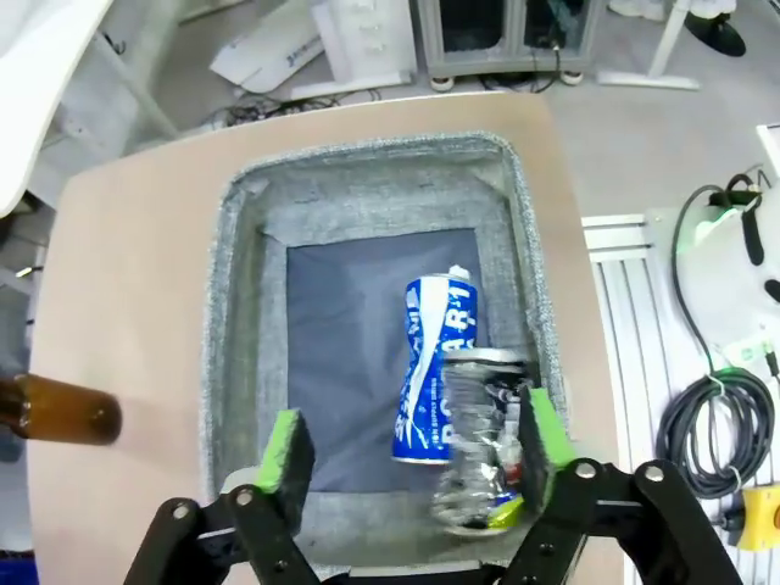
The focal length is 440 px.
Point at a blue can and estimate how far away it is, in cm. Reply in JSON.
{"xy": [440, 299], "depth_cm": 29.7}
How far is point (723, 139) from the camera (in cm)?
131.0
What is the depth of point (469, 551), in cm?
24.9
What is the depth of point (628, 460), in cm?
41.9
